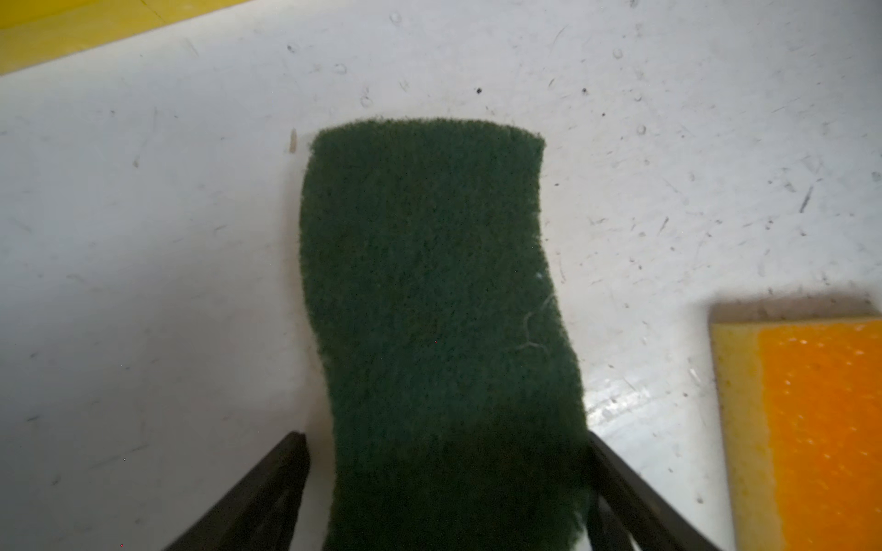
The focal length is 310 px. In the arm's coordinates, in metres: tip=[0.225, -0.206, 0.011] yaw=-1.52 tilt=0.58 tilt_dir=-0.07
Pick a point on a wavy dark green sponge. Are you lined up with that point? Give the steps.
Wavy dark green sponge: pixel (430, 286)
Spot straight below the gripper: (436, 448)
Offset right in the picture ≈ -0.003 m
Offset up in the picture ≈ 0.045 m
Picture right, in the arm's axes = (cos(yaw), sin(yaw)) = (cos(-1.52), sin(-1.52)) = (0.051, -0.999)
Picture up, in the arm's axes = (-sin(yaw), cos(yaw)) = (0.999, 0.051)
Move = offset right · picture right + offset up · picture up = -0.003 · (0.051, -0.999) + 0.045 · (0.999, 0.051) = (0.045, 0.005) m
Goal = tip + move = (0.225, -0.206) + (0.045, 0.005) = (0.270, -0.201) m
Length of the move = √(0.045² + 0.005²) = 0.045 m
Lined up (within 0.02 m)? 0.045 ≥ 0.02, so no
